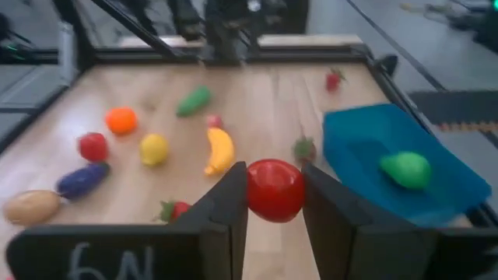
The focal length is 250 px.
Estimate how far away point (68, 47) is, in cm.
60.8
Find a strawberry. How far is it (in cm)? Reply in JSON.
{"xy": [175, 208], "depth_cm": 31.7}
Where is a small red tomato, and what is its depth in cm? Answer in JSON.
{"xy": [275, 180], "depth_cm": 9.5}
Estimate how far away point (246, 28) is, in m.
0.461
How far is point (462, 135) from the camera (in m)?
1.678
